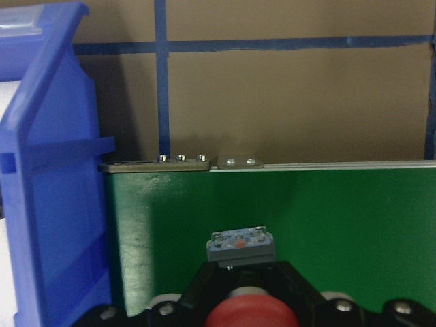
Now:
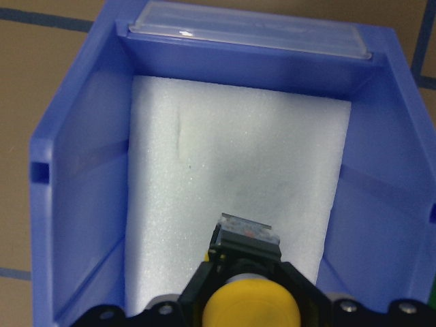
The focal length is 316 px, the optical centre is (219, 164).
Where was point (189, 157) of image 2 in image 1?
out of view
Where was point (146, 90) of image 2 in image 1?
out of view
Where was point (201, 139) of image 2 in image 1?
out of view
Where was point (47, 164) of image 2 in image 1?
out of view
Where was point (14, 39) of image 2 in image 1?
out of view
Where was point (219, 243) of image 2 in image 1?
moved
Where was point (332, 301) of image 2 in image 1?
on the gripper
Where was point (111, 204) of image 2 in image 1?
out of view
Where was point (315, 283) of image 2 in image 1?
on the gripper
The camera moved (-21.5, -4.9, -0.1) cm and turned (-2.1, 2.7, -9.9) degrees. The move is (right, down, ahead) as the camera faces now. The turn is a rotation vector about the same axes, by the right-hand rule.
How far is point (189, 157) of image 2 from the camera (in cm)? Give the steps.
Same point in image 1: out of view, so can't triangulate
Depth by eye: about 25.5 cm
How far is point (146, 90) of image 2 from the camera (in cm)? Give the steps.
Same point in image 1: out of view, so can't triangulate
Depth by eye: about 24.9 cm
